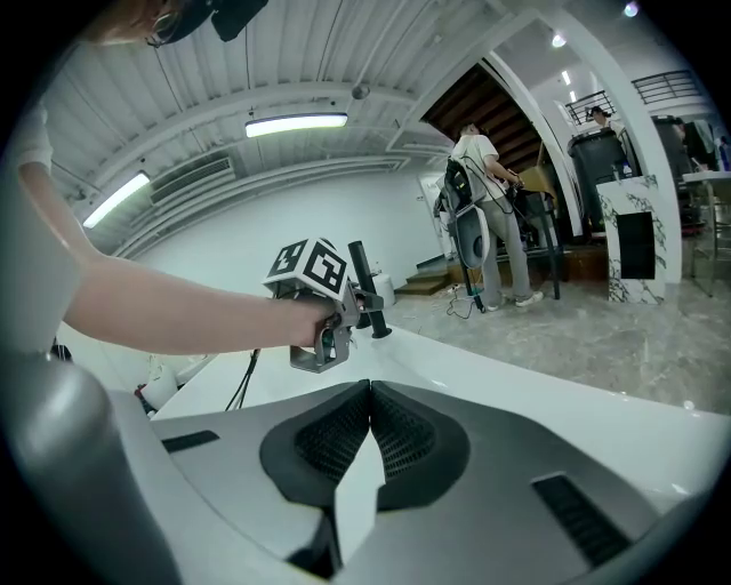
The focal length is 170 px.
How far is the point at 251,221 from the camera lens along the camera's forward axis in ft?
9.871

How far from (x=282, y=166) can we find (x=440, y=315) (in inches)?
163.99

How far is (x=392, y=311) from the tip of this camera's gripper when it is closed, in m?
2.929

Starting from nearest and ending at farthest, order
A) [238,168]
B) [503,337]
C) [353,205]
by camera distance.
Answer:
[503,337], [238,168], [353,205]

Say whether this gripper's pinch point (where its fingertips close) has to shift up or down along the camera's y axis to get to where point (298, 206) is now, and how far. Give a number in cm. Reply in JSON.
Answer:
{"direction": "up", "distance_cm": 177.1}

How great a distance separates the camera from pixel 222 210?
8.955ft

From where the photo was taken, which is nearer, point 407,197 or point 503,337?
point 503,337

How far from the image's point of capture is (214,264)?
2.760m

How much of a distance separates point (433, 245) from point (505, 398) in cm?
498.2

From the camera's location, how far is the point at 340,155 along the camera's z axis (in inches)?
138.19

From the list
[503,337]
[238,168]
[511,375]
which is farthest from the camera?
[238,168]

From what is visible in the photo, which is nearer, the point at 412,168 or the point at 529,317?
the point at 529,317

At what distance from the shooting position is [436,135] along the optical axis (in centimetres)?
320.7

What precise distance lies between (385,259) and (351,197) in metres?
1.689

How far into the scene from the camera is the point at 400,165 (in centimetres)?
399.6

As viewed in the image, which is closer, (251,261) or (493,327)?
(493,327)

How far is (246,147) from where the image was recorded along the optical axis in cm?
212.2

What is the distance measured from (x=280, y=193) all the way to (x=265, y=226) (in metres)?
0.794

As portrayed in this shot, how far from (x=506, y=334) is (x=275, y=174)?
4.022 meters

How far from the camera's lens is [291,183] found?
3133 mm

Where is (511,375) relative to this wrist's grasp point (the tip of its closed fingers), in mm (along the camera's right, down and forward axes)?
(230, 85, 103)

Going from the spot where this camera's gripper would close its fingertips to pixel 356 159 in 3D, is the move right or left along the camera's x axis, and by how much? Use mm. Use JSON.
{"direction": "left", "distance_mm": 242}

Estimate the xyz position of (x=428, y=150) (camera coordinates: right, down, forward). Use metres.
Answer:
(1.573, -3.588, 3.717)

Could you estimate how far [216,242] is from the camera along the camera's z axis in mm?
2763

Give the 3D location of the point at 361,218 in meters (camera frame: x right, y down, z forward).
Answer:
(-0.166, -1.589, 3.870)

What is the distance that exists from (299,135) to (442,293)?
3.832 metres

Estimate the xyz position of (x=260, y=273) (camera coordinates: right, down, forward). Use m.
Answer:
(-2.121, -0.271, 3.105)
